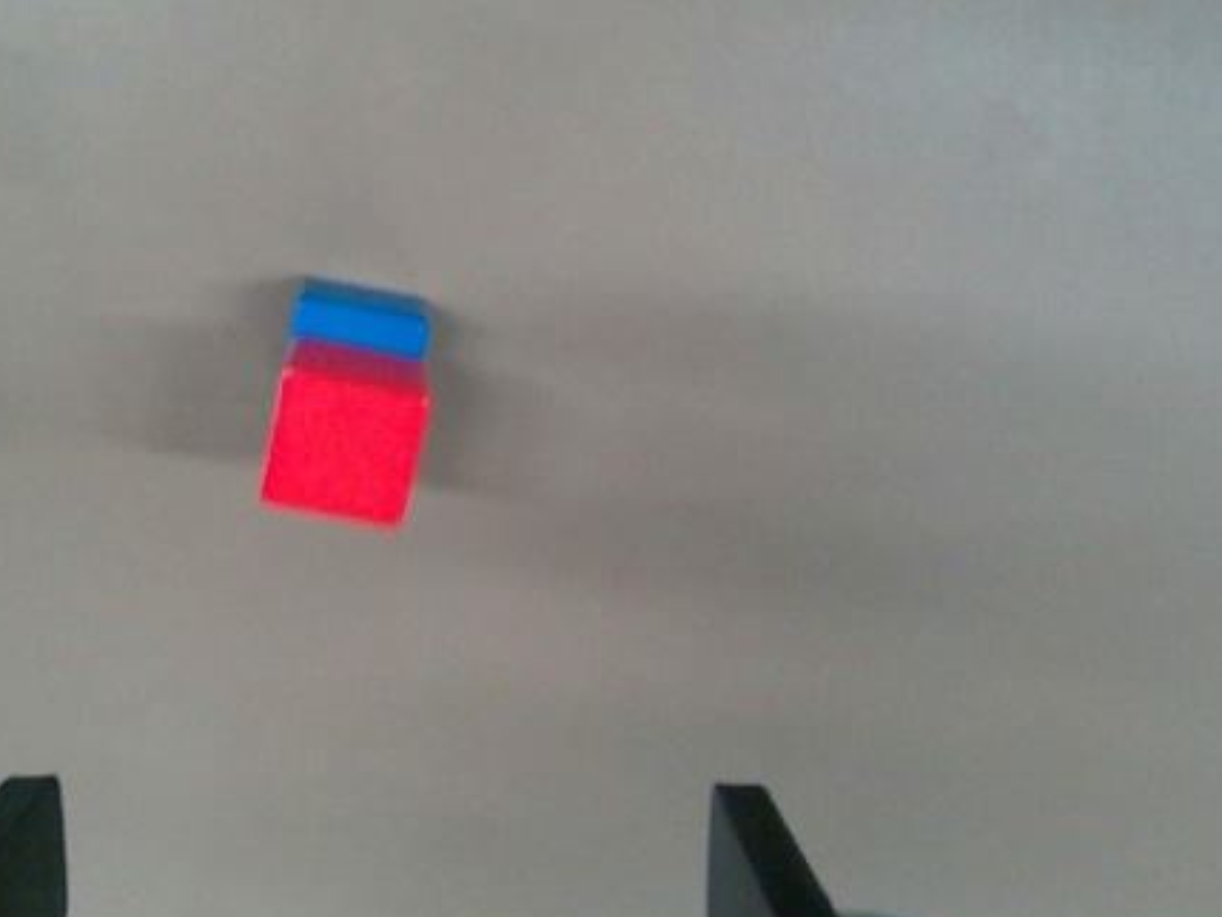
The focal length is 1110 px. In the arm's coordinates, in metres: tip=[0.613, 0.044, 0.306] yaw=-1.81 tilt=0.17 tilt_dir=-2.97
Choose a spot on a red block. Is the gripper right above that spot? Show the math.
Red block: pixel (346, 434)
Going straight down, the gripper lands at: (389, 419)
Error right in the picture ≈ -0.015 m
Error up in the picture ≈ -0.005 m
Picture right, in the arm's axes = (cos(yaw), sin(yaw)) = (cos(-1.81), sin(-1.81)) = (-0.237, -0.972)
Picture up, in the arm's axes = (-sin(yaw), cos(yaw)) = (0.972, -0.237)
Move = error right × picture right + error up × picture up = -0.015 × (-0.237, -0.972) + (-0.005) × (0.972, -0.237) = (-0.001, 0.016) m
New position = tip + move = (0.613, 0.044) + (-0.001, 0.016) = (0.612, 0.060) m
Distance to move = √((-0.001)² + 0.016²) = 0.016 m
Lined up (within 0.02 m)? 0.016 < 0.02, so yes
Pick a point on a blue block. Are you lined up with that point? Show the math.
Blue block: pixel (371, 320)
Going straight down, the gripper lands at: (389, 419)
Error right in the picture ≈ -0.006 m
Error up in the picture ≈ 0.025 m
Picture right, in the arm's axes = (cos(yaw), sin(yaw)) = (cos(-1.81), sin(-1.81)) = (-0.237, -0.972)
Picture up, in the arm's axes = (-sin(yaw), cos(yaw)) = (0.972, -0.237)
Move = error right × picture right + error up × picture up = -0.006 × (-0.237, -0.972) + 0.025 × (0.972, -0.237) = (0.026, 0.000) m
New position = tip + move = (0.613, 0.044) + (0.026, 0.000) = (0.639, 0.044) m
Distance to move = √(0.026² + 0.000²) = 0.026 m
Lined up (within 0.02 m)? 0.026 ≥ 0.02, so no
